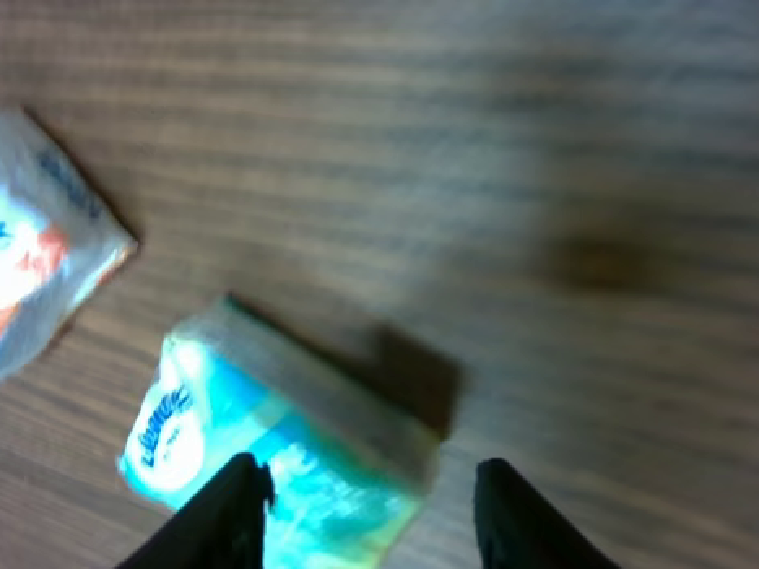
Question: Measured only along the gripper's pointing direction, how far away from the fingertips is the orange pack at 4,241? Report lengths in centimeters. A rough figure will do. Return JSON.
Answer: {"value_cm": 5}

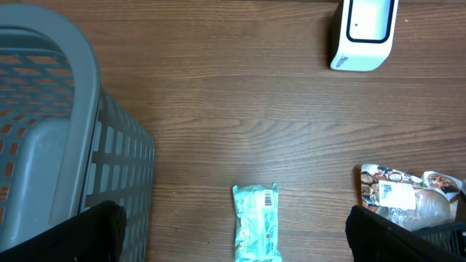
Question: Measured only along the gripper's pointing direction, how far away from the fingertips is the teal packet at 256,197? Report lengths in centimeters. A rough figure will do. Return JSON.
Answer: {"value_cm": 24}

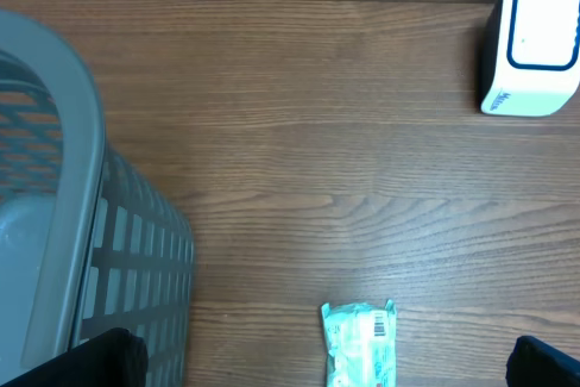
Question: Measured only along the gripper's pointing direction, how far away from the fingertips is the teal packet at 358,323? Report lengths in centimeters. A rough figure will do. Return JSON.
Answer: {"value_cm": 24}

